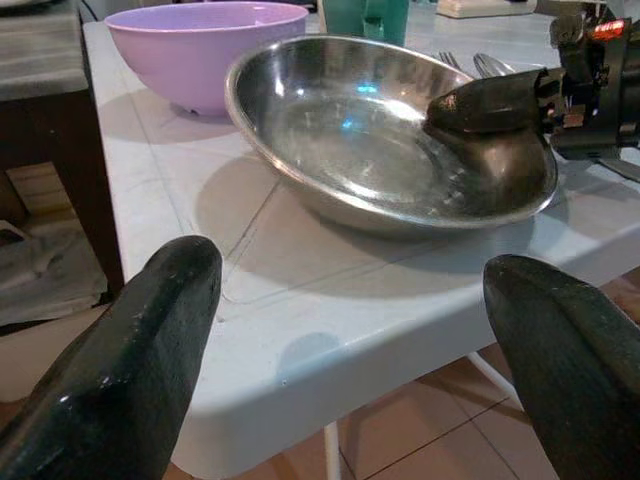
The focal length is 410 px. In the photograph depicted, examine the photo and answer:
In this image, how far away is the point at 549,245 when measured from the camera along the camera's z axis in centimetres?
18.2

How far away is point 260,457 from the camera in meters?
0.138

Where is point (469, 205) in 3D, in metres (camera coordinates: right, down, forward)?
(0.073, -0.016, 0.203)

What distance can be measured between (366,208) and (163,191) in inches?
4.96

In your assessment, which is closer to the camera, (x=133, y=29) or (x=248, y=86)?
(x=248, y=86)

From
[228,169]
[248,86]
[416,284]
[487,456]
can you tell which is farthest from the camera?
[487,456]

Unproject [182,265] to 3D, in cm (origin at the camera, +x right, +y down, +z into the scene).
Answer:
(-2.8, 0.6, 8.0)

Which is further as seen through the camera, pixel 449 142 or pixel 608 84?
pixel 449 142

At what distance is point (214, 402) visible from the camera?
12.2 cm

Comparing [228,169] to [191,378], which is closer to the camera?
[191,378]

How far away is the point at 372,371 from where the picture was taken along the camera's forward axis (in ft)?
0.474

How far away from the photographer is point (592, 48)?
0.175m

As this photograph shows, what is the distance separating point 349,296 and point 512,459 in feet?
2.799

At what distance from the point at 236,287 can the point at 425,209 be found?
99 millimetres

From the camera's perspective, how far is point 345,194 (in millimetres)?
148

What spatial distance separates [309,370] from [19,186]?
993 millimetres

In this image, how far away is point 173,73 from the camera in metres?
0.264

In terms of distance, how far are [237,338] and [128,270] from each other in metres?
0.065

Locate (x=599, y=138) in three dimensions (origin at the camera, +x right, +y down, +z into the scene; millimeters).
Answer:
(129, -46, 189)

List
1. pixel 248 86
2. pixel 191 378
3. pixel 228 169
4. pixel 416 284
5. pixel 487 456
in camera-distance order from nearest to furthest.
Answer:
1. pixel 191 378
2. pixel 416 284
3. pixel 248 86
4. pixel 228 169
5. pixel 487 456

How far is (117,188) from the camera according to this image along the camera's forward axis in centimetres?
22.5

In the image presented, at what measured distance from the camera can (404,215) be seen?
149mm
